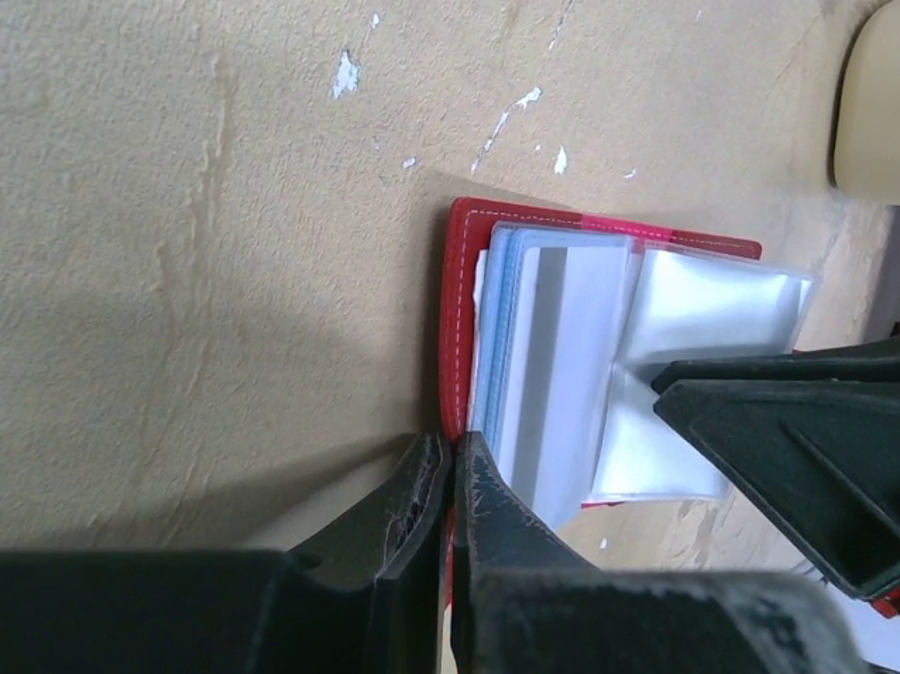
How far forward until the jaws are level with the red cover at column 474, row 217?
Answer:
3.4 centimeters
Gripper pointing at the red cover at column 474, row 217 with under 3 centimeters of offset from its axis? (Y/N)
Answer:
N
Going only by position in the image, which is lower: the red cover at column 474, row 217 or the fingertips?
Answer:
the fingertips
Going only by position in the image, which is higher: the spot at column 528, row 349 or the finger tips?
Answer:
the spot at column 528, row 349
